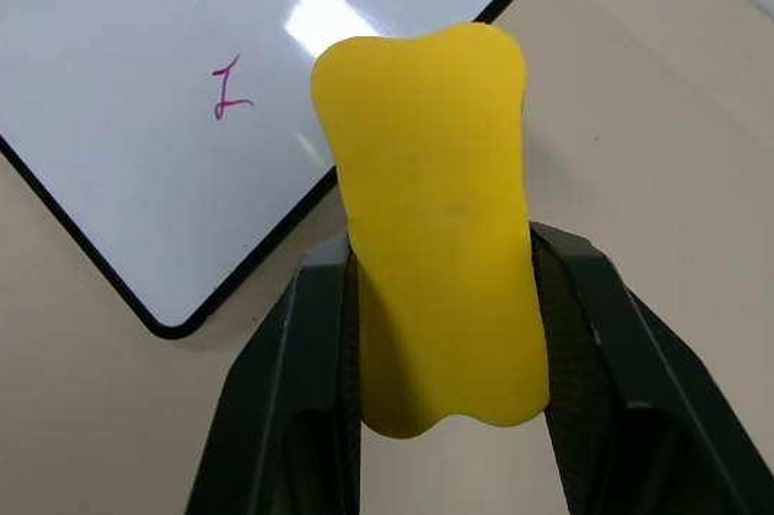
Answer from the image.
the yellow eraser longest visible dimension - 6.1 cm.
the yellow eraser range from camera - 8.9 cm.
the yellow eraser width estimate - 2.8 cm.
